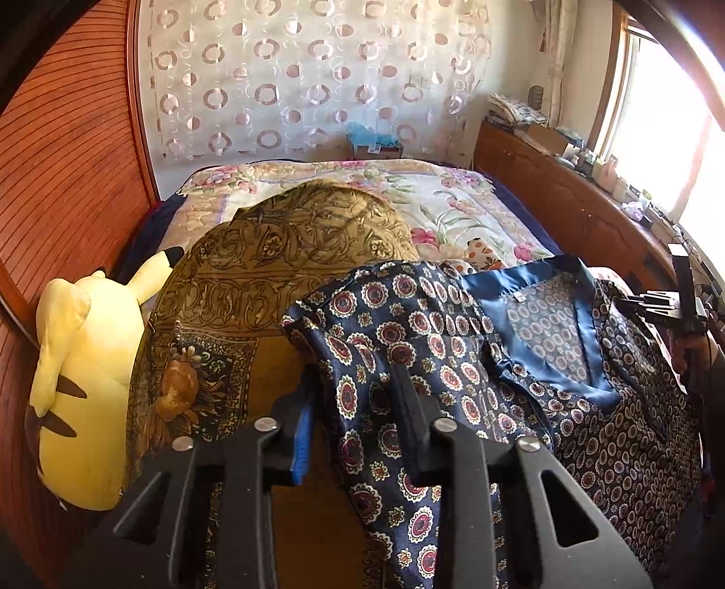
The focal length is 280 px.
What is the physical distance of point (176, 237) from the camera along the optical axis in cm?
58.3

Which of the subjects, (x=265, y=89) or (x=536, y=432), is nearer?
(x=536, y=432)

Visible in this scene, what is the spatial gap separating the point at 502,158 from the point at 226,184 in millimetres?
1769

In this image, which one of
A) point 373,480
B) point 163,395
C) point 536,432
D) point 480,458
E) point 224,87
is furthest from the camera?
point 224,87

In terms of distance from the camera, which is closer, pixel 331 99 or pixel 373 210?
pixel 373 210

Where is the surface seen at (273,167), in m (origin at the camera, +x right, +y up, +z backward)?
(-0.341, 0.566, -1.025)

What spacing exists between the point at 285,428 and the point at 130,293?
45.9 centimetres

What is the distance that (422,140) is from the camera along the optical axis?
1.681 meters

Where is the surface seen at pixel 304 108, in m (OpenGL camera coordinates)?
(-0.315, 1.217, -1.409)

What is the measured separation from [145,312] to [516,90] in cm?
251.7

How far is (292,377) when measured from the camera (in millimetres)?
126

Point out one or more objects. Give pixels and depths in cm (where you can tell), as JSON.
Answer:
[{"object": "yellow plush toy", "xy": [82, 363]}, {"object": "wood-panelled wall", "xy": [68, 159]}, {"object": "gold patterned cloth", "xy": [281, 254], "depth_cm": 16.2}]

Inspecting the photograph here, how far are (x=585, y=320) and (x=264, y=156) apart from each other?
6.126ft

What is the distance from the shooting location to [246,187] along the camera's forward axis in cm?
88.4

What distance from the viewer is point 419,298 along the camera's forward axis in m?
0.140

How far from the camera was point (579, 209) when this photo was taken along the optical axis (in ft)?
3.598

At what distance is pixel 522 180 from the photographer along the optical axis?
145.8 cm

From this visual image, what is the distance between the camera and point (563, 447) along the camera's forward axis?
14.3cm
